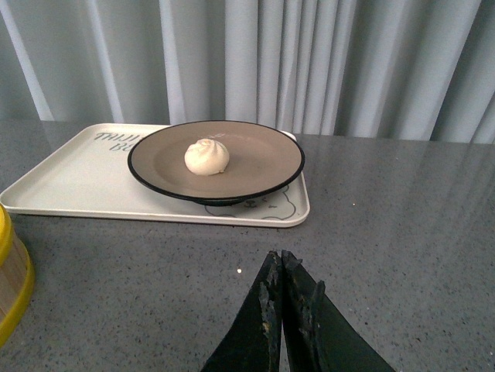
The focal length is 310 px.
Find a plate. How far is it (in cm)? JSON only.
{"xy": [267, 159], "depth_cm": 43.8}
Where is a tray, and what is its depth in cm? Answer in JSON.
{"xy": [85, 180], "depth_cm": 43.6}
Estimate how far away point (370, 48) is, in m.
0.527
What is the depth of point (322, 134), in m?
0.612
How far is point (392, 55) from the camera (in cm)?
51.3
